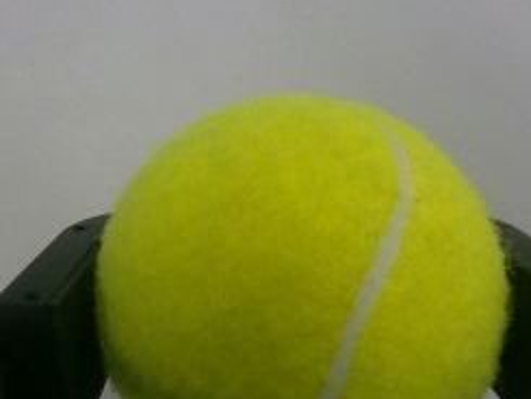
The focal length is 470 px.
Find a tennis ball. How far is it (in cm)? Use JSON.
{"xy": [300, 298], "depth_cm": 5.9}
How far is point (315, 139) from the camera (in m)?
0.07
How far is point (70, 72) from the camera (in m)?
0.15
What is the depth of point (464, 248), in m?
0.07
